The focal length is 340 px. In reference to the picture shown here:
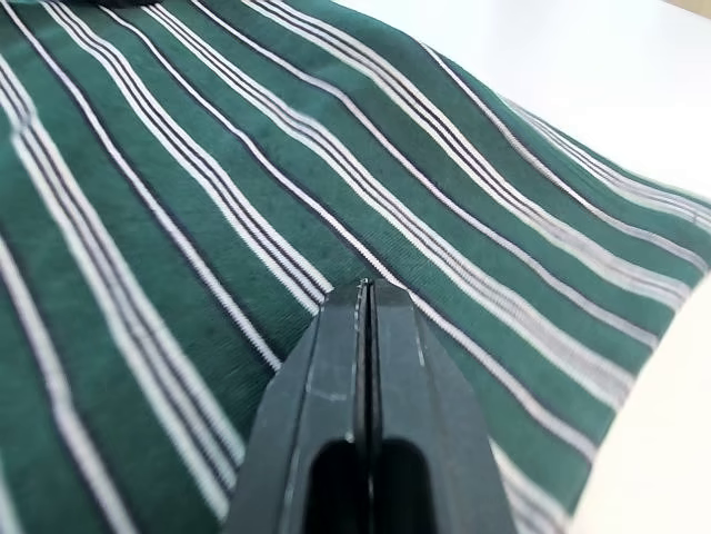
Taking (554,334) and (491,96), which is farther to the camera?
(491,96)

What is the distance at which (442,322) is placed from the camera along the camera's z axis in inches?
3.93

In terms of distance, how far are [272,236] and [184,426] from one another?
5.7 centimetres

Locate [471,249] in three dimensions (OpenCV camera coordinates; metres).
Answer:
(0.036, -0.010, 0.109)

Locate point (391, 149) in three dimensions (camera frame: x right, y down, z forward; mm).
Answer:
(12, -48, 123)

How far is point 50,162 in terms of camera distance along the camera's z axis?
0.114 metres

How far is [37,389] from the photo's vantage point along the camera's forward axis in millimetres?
92

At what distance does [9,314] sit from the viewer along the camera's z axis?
0.318ft

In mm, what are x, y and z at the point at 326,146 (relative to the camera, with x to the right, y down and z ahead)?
(-12, -48, 121)

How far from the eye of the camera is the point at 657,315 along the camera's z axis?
101 mm

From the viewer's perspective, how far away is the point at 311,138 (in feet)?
0.403

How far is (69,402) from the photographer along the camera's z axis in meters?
0.091

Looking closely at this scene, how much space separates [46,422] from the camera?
90 mm

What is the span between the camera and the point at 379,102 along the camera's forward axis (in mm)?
130

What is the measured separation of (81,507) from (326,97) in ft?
0.488

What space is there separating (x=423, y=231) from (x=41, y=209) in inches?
4.87

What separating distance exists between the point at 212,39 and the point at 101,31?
5.7 cm

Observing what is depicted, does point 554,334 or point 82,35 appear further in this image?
point 82,35

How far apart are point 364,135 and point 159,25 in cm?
12.5

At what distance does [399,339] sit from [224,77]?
0.139m

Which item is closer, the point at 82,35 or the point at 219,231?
the point at 219,231
